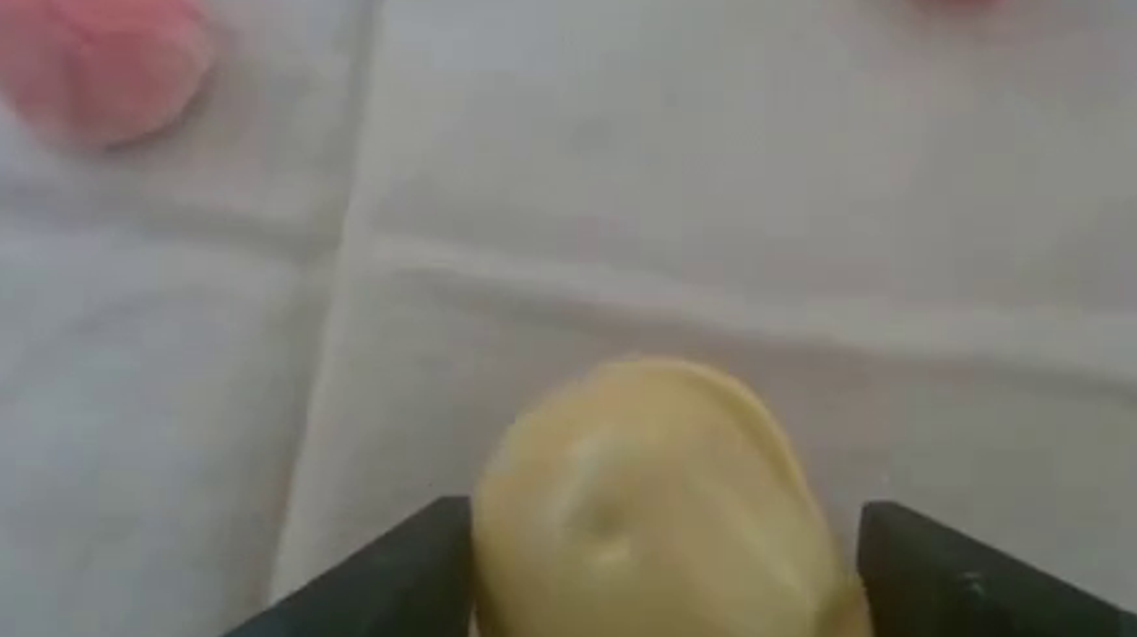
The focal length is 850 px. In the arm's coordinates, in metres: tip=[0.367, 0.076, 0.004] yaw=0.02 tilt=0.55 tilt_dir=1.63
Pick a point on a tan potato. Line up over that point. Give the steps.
Tan potato: at (672, 594)
Where the gripper would land: (677, 551)
Offset right in the image ≈ -0.002 m
Offset up in the image ≈ -0.005 m
Image right, in the arm's axes = (cos(yaw), sin(yaw)) = (cos(0.02), sin(0.02)) = (1.000, 0.020)
Image up, in the arm's axes = (-sin(yaw), cos(yaw)) = (-0.020, 1.000)
Move = offset right · image right + offset up · image up = -0.002 · (1.000, 0.020) + (-0.005) · (-0.020, 1.000) = (-0.002, -0.005) m
Target = tip + move = (0.367, 0.076) + (-0.002, -0.005) = (0.365, 0.071) m
Distance to move = √((-0.002)² + (-0.005)²) = 0.005 m
Lined up before the move (within 0.02 m)? 0.005 < 0.02, so yes
